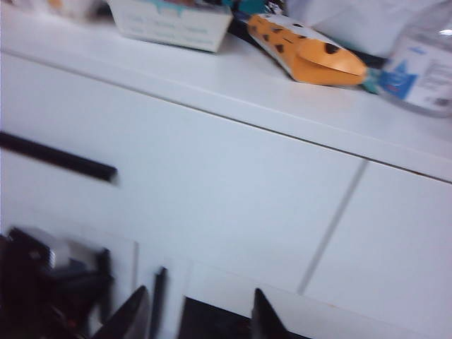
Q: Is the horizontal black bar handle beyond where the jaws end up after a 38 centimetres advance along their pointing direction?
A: nope
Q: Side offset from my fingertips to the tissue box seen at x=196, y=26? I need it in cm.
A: 3.3 to the left
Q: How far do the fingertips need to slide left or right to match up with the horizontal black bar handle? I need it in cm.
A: 17.7 to the left
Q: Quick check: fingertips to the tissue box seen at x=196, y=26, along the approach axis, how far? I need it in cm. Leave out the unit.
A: 30.7
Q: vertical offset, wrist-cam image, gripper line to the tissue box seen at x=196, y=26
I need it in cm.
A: 3.2 up
